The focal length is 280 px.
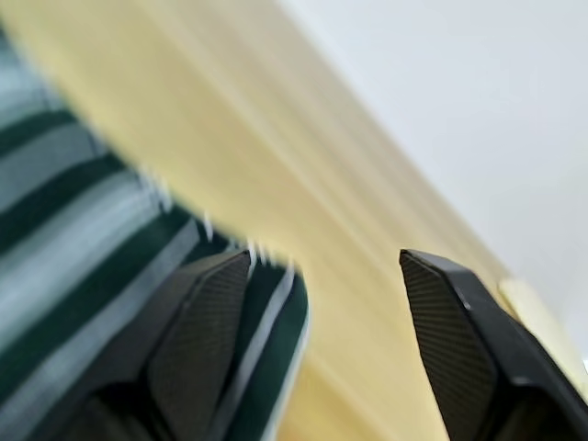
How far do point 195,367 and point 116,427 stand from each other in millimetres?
18

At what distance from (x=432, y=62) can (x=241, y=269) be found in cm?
49.6

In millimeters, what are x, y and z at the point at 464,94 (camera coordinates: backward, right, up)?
(-441, 266, 224)

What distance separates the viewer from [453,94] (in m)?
0.445

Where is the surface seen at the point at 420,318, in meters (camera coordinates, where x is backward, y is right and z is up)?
(-0.082, 0.036, -0.024)

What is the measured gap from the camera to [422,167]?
508mm

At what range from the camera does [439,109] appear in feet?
1.507

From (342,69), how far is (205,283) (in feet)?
1.655

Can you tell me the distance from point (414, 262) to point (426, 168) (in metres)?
0.482

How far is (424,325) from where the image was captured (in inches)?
3.11

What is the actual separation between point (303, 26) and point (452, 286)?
1.723ft

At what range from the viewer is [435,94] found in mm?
450

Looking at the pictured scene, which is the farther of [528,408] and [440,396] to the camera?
[440,396]

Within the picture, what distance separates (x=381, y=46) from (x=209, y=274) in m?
0.503

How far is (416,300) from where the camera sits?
3.35 inches

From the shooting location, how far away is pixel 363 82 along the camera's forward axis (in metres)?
0.468

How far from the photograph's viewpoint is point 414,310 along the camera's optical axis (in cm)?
8.7

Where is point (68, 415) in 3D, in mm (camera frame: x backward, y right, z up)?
(-45, -37, -29)

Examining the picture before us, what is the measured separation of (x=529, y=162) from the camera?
46.2 cm
